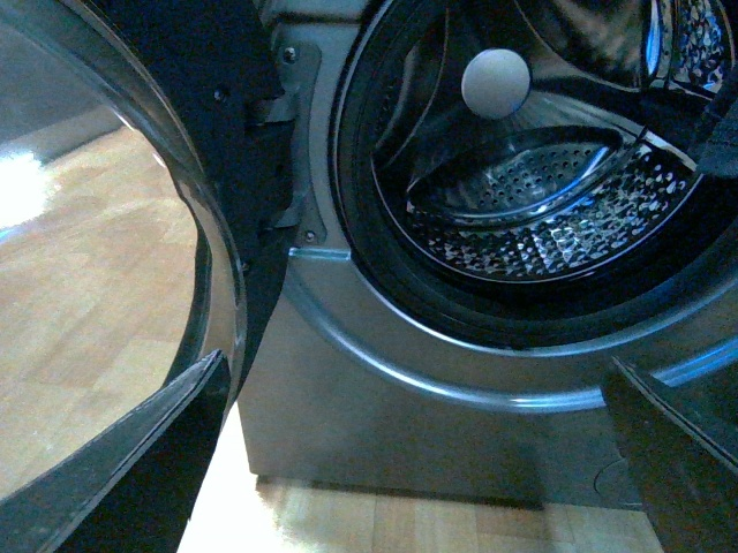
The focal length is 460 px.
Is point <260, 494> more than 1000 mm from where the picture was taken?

no

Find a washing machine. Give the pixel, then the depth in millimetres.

<392, 403>, 507 mm

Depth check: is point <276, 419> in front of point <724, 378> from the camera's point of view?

no

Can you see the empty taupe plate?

no

